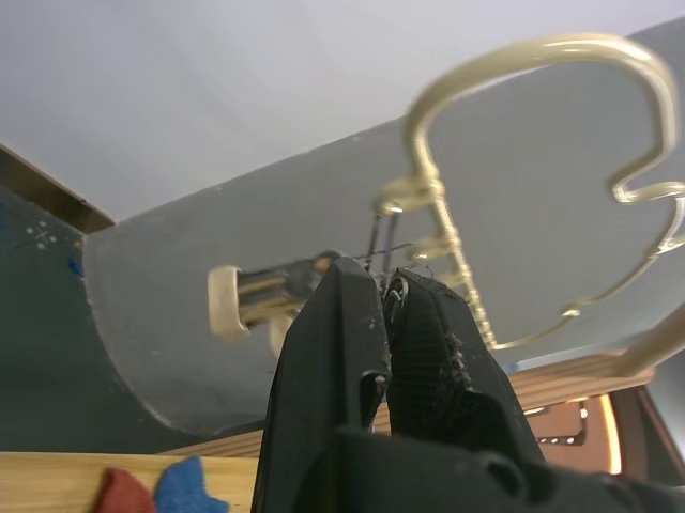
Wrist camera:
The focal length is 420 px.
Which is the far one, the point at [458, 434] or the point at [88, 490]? the point at [88, 490]
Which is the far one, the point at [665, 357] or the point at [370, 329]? the point at [665, 357]
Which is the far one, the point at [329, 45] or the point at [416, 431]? the point at [329, 45]
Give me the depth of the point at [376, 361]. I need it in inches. 2.5 inches
